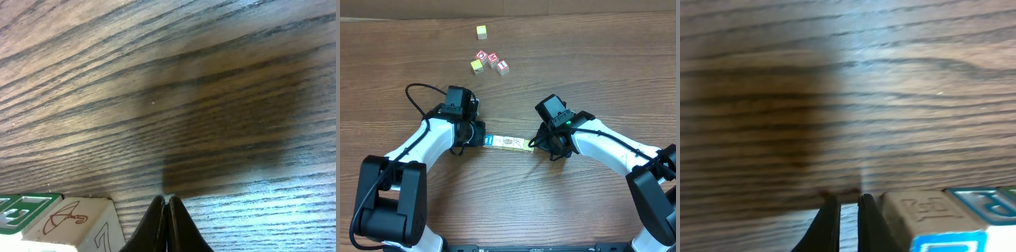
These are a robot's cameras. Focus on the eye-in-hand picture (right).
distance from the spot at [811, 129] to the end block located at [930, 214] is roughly six centimetres
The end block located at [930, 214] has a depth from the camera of nine centimetres.
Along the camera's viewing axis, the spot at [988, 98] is ten centimetres out.
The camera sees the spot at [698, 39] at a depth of eight centimetres.
